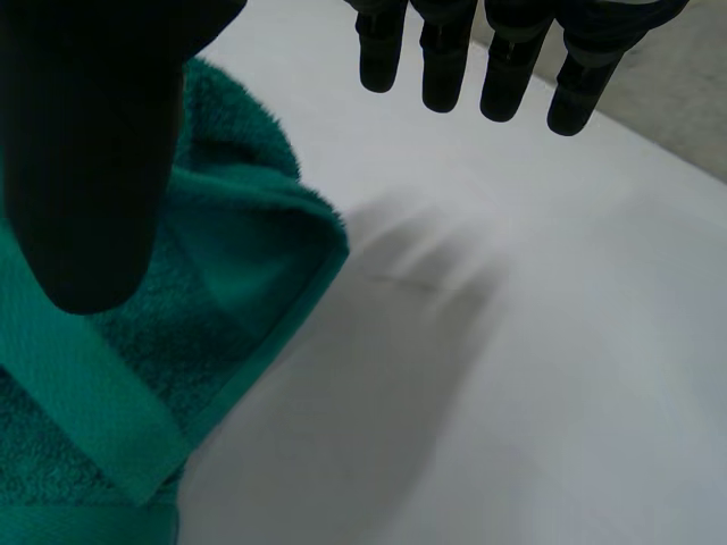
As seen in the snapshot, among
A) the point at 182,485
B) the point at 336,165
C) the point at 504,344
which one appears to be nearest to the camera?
the point at 182,485

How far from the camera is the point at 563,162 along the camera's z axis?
15.60 inches

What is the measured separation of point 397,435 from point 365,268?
83 millimetres

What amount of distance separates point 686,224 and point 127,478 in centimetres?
45.4

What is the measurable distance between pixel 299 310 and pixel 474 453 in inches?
3.27

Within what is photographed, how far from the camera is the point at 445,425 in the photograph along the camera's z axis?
0.550 ft

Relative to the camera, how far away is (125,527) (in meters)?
0.112

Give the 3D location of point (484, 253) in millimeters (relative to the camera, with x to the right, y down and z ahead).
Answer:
(71, -9, 255)

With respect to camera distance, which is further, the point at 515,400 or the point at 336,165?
the point at 336,165

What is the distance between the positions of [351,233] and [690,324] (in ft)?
0.714

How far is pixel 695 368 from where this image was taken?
0.242m

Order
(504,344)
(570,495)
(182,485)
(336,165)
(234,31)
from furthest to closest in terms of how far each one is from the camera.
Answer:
(234,31) > (336,165) > (504,344) > (570,495) > (182,485)

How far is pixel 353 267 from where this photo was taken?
0.213 meters

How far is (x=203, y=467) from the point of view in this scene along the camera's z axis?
131 mm

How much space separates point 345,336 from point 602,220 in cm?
25.2

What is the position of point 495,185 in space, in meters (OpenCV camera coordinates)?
(0.097, -0.059, 0.318)

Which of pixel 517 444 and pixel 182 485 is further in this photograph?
pixel 517 444

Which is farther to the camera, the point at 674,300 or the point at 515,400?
the point at 674,300

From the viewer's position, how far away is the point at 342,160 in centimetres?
27.7

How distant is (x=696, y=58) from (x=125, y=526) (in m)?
0.665

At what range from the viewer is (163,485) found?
0.398 ft

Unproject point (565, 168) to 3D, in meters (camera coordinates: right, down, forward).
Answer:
(0.179, -0.087, 0.387)

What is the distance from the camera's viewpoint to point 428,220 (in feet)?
0.857
